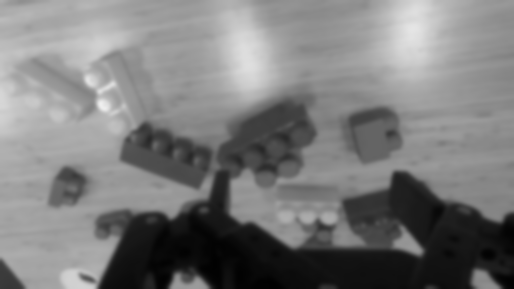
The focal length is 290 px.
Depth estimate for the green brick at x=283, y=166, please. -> 34.6 centimetres.
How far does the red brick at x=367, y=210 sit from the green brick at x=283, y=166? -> 19.0 centimetres.
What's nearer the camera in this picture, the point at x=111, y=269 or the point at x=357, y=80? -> The point at x=111, y=269.
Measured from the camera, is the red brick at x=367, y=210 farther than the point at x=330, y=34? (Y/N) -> Y.
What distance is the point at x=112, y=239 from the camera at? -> 56.8 centimetres.
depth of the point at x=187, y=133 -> 44.2 centimetres.
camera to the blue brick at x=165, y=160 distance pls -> 43.2 centimetres.
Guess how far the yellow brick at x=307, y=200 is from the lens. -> 45.0 centimetres.
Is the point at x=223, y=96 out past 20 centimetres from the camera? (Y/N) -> Y.
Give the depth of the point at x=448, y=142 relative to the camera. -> 42.9 centimetres.
